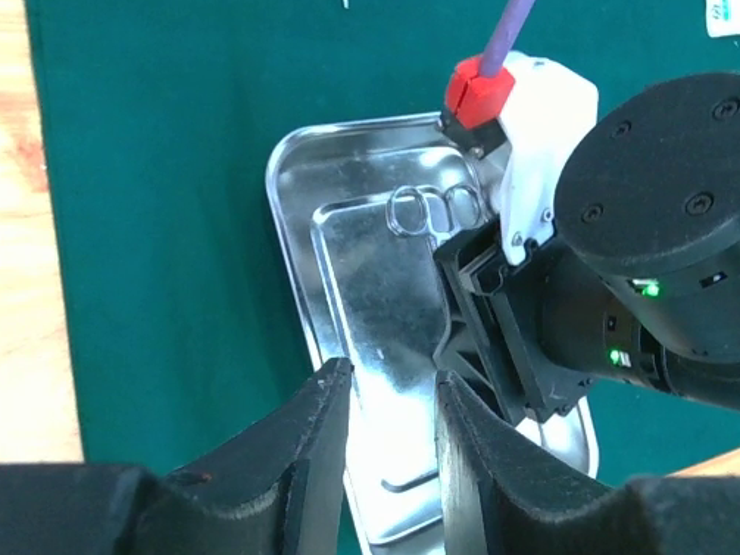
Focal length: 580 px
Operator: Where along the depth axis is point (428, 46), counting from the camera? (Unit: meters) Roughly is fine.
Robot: 0.37 meters
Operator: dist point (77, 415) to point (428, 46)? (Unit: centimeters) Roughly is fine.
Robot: 30 centimeters
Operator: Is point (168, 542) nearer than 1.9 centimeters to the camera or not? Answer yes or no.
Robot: no
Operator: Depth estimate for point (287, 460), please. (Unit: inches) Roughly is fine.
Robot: 3 inches
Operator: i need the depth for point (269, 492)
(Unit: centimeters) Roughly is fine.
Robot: 6 centimeters
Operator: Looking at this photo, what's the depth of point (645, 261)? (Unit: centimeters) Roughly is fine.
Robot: 13 centimeters
